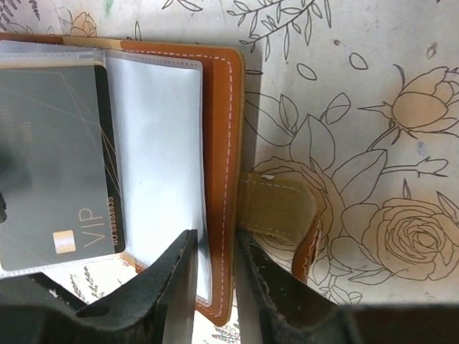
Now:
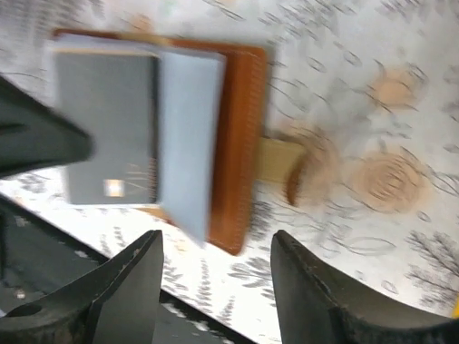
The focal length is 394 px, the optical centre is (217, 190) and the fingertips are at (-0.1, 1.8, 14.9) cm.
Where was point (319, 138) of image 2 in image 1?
[316, 174]
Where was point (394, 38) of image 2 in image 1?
[418, 28]
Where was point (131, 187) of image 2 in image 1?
[87, 237]
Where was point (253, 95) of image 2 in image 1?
[228, 115]
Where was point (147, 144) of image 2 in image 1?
[105, 181]
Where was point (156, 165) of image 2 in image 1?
[117, 205]
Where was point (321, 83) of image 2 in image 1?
[314, 98]
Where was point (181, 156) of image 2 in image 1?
[151, 191]
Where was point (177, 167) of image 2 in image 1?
[145, 205]
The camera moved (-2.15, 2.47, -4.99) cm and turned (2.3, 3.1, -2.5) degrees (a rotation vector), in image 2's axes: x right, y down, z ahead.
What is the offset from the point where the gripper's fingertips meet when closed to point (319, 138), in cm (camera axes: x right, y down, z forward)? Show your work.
In image 1: (316, 174)
Lens distortion: small
Without the rotation = (316, 174) rotated by (-2.3, -3.1, 2.5) degrees = (294, 194)
Shift in y = 194 − 138 = 56 px
Pixels from centre = 194 − 190 = 4 px
Depth = (focal length × move down − pixels from centre × move ahead) ÷ shift = (394 × 2.47 − 4 × (-4.99)) ÷ 56 = (973.18 − (-19.96)) ÷ 56 = 993.14 ÷ 56 = 17.7 cm
Right of the camera = (x − centre x) × depth ÷ focal length = (319 − 217) × 17.7 ÷ 394 = 4.6 cm
Down from the camera = (y − centre y) × depth ÷ focal length = (138 − 190) × 17.7 ÷ 394 = -2.3 cm
From the fingertips = (right, down, depth) − fingertips = (4.6, -2.3, 17.7) − (-0.1, 1.8, 14.9) = (4.7, -4.1, 2.8) cm
Is that point where the fingertips would close? no
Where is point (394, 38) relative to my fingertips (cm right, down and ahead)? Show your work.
In image 1: (418, 28)
Lens distortion: small
Without the rotation = (418, 28) rotated by (-2.3, -3.1, 2.5) degrees = (395, 58)
Shift in y = 58 − 38 = 20 px
Pixels from centre = 58 − 190 = -132 px
Depth = (focal length × move down − pixels from centre × move ahead) ÷ shift = (394 × 2.47 − (-132) × (-4.99)) ÷ 20 = (973.18 − 658.68) ÷ 20 = 314.5 ÷ 20 = 15.7 cm
Right of the camera = (x − centre x) × depth ÷ focal length = (394 − 217) × 15.7 ÷ 394 = 7.1 cm
Down from the camera = (y − centre y) × depth ÷ focal length = (38 − 190) × 15.7 ÷ 394 = -6.1 cm
From the fingertips = (right, down, depth) − fingertips = (7.1, -6.1, 15.7) − (-0.1, 1.8, 14.9) = (7.2, -7.9, 0.8) cm
Is that point where the fingertips would close? no
